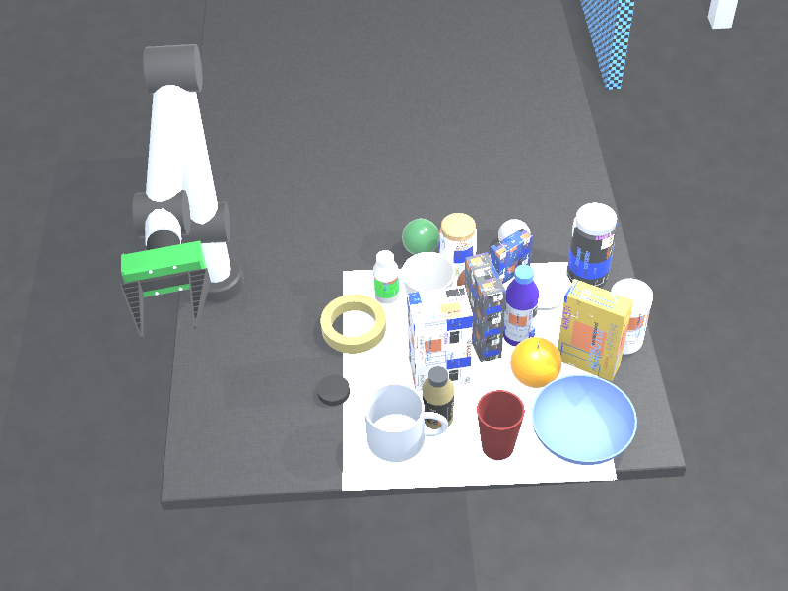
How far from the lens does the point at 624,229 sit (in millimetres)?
3140

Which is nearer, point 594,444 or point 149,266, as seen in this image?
point 149,266

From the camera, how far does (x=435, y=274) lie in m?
1.849

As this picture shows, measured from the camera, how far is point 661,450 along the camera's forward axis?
1.690 meters

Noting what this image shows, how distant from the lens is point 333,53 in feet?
7.725

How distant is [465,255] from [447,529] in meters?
0.893

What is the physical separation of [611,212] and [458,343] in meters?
0.354

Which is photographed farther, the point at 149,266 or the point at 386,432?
the point at 386,432

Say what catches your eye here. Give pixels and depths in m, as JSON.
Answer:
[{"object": "box", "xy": [439, 334], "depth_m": 1.671}, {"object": "bottle", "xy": [521, 306], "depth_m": 1.749}]

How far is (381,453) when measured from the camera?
5.516 ft

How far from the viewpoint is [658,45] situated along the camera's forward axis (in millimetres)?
3684

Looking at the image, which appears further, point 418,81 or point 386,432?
point 418,81

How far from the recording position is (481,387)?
1776mm

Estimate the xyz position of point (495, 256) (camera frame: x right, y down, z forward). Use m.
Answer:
(0.173, -0.066, 1.867)

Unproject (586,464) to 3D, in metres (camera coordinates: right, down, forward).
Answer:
(0.287, 0.252, 1.639)

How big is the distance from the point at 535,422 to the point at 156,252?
625mm

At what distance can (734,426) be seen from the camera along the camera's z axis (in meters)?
2.701

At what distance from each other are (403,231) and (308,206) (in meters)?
0.216
